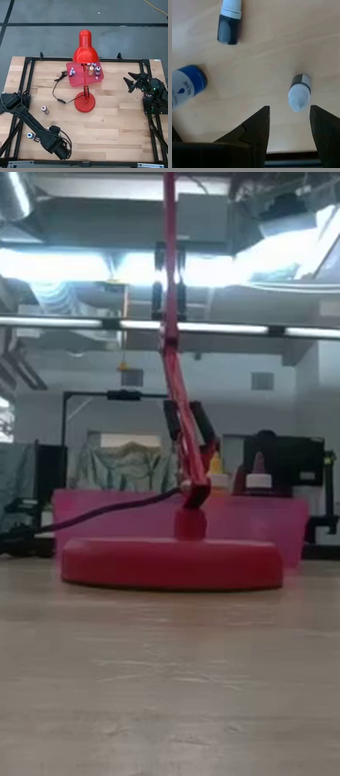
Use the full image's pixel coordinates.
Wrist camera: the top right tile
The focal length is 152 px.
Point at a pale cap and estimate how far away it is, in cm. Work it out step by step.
Location: (300, 91)
Opposite edges: (299, 83), (299, 111)
Size in the image = 111 − 83 = 28 px
Real size ≈ 2.5 cm
Distance = focal length × real size ÷ size in the image = 152 × 2.5 ÷ 28 = 13.6 cm
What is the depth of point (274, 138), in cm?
19.1
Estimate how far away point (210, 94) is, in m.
0.186
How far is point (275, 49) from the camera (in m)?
0.145
